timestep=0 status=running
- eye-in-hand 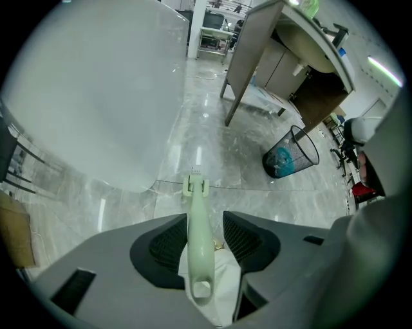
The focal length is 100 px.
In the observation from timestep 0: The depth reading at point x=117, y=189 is 371 mm.
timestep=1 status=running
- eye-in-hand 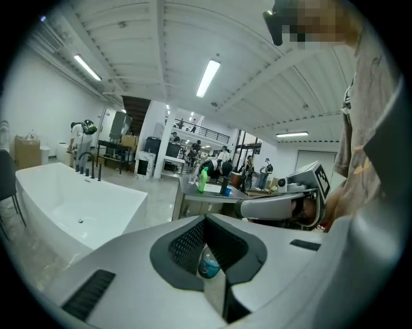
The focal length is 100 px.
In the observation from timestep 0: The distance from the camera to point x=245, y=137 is 637 mm.
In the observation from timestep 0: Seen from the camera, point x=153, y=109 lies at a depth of 286 mm.
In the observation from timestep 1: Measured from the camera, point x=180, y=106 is 3107 mm away.
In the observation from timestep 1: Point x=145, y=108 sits 3461 mm from the camera.
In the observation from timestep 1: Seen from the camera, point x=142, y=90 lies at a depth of 2615 mm.
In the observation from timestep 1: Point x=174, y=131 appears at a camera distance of 3978 mm.
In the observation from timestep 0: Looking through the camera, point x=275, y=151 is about 478 mm away.
